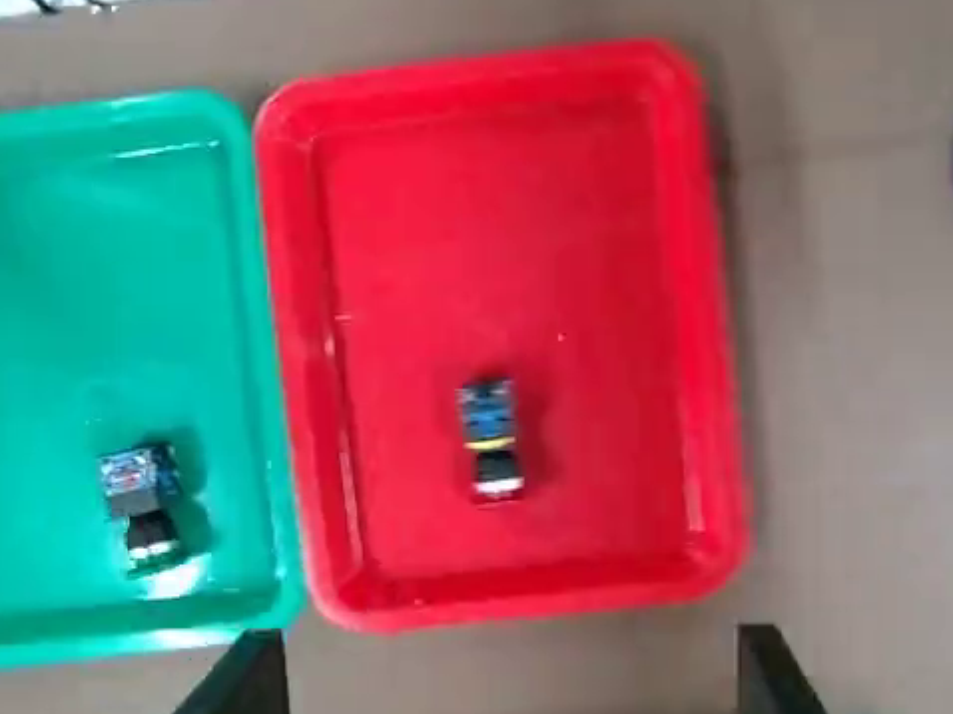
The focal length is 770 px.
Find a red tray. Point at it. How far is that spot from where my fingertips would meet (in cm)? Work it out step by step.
Where the fingertips would meet: at (518, 631), depth ≈ 15.6 cm
Red tray: at (503, 216), depth ≈ 47.9 cm
Ahead = object depth - fingertip depth = 47.9 - 15.6 = 32.3 cm
Right of the fingertips ≈ -2.7 cm
Down from the fingertips ≈ -14.4 cm
Distance = √(ahead² + right² + down²) = √(32.3² + (-2.7)² + (-14.4)²) = 35.5 cm
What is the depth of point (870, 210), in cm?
47.8
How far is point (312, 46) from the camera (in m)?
0.481
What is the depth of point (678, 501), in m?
0.481
